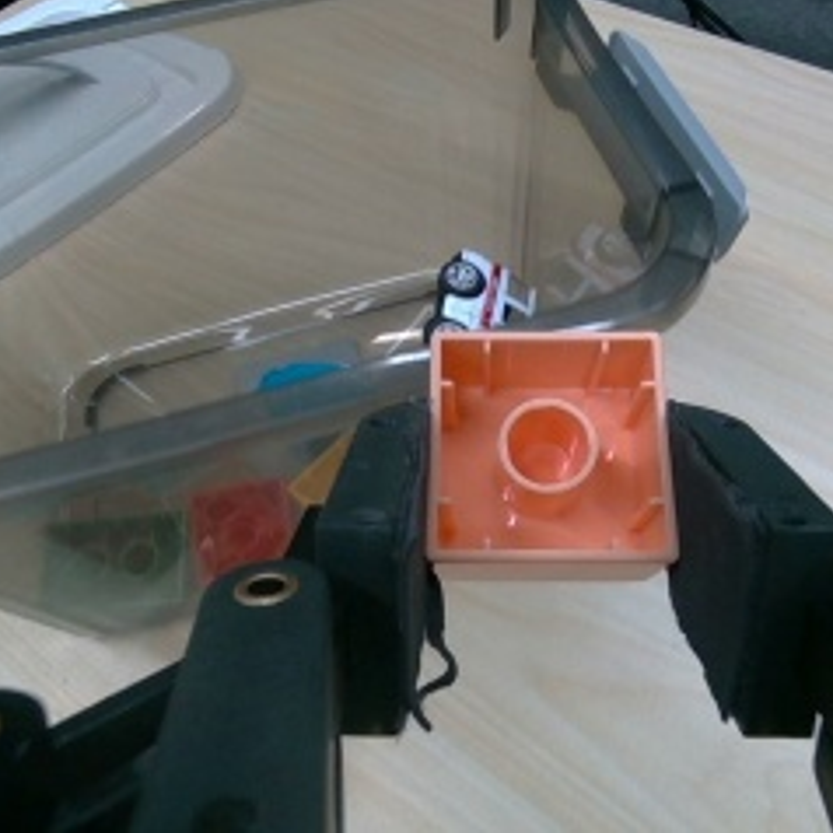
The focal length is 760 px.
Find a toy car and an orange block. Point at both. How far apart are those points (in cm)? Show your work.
Toy car: pixel (484, 295), depth ~ 28.0 cm
Orange block: pixel (537, 491), depth ~ 9.2 cm
Offset across the image ~ 5.3 cm
Depth offset = 28.0 - 9.2 = 18.8 cm
Total distance = sqrt(offset across the image**2 + depth offset**2) = sqrt(5.3**2 + 18.8**2) = 19.5 cm
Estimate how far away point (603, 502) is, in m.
0.098
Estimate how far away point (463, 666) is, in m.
0.251
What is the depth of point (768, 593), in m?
0.073
